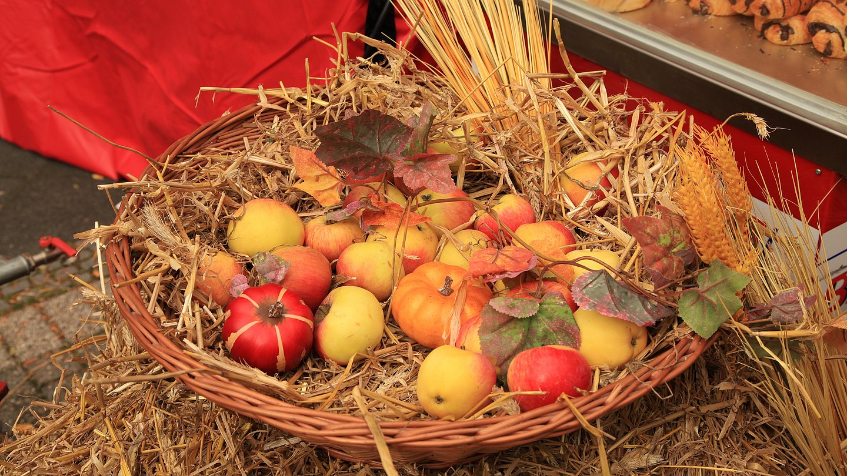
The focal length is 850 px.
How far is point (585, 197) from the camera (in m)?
0.94
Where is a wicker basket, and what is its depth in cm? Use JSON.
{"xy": [360, 429], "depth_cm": 68.7}
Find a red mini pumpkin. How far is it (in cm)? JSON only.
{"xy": [269, 328], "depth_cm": 79.9}
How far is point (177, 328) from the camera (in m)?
0.82
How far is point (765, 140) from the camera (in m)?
1.05
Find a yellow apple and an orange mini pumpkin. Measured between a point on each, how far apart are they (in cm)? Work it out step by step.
Yellow apple: at (454, 382), depth ≈ 71.9 cm
Orange mini pumpkin: at (435, 301), depth ≈ 81.4 cm
Difference across the image ≈ 6.2 cm
Depth difference = 81.4 − 71.9 = 9.5 cm
Total distance = √(difference across the image² + depth difference²) = √(6.2² + 9.5²) = 11.3 cm
